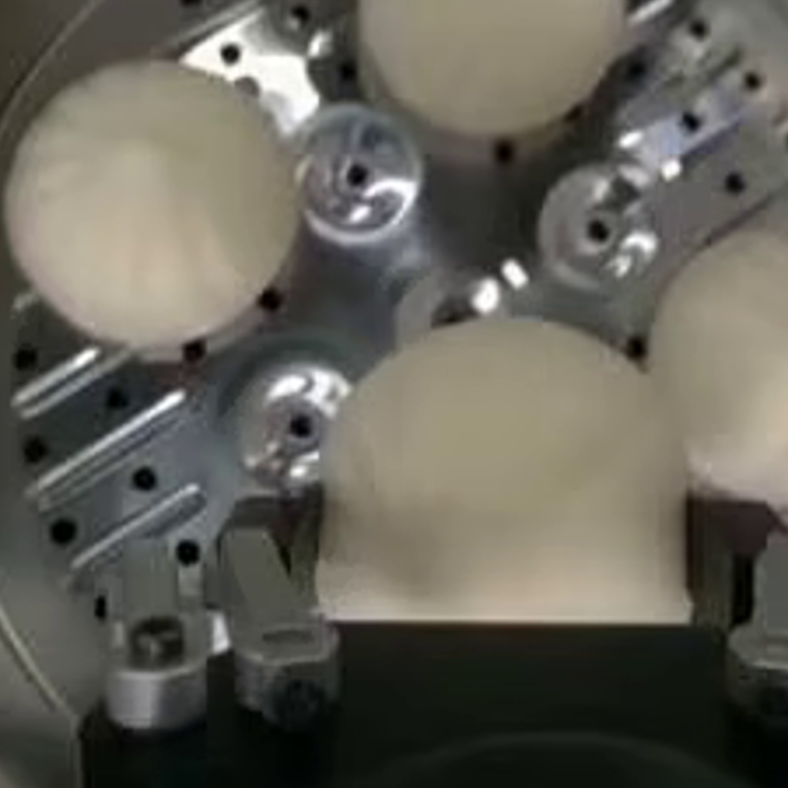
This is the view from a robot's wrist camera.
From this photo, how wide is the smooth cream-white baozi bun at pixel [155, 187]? about 2.8 in
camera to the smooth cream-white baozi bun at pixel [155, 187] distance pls about 11.2 in
